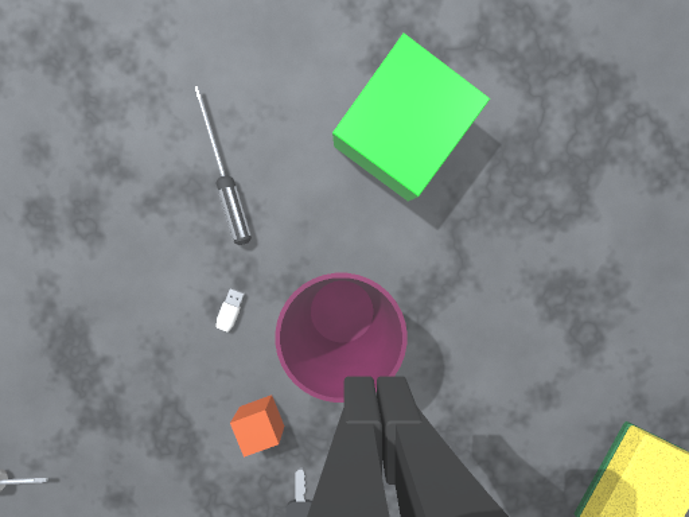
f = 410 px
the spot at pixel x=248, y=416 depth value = 12 inches
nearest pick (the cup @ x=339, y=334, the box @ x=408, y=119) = the box
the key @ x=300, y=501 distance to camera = 14 inches
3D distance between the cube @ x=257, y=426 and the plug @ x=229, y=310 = 4 inches
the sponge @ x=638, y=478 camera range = 13 inches
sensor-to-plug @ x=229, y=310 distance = 13 inches
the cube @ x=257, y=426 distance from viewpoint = 12 inches
